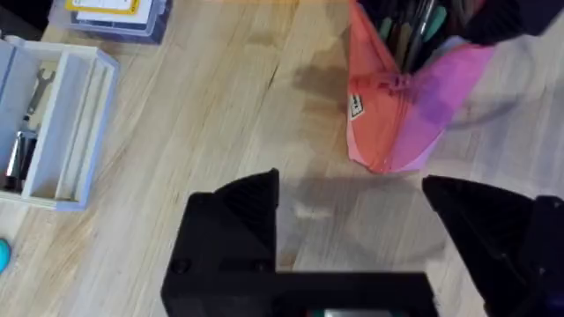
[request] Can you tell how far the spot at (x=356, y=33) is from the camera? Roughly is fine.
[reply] About 29 centimetres
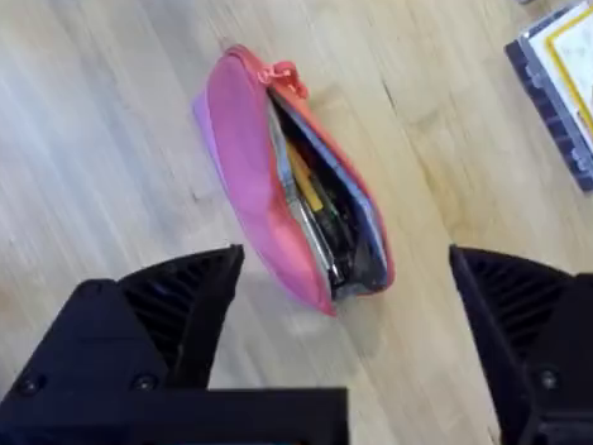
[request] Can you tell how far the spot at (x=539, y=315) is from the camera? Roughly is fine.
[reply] About 13 centimetres
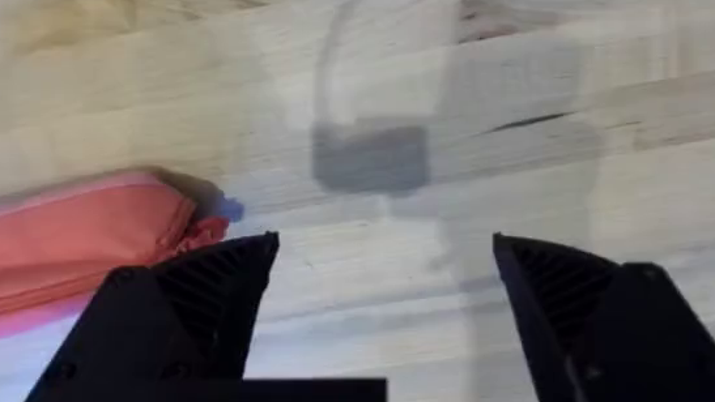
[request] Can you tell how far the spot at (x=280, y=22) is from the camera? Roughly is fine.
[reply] About 31 centimetres
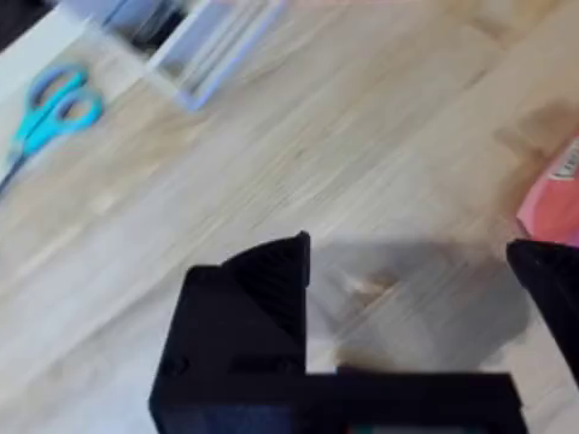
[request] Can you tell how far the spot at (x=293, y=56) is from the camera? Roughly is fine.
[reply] About 43 centimetres
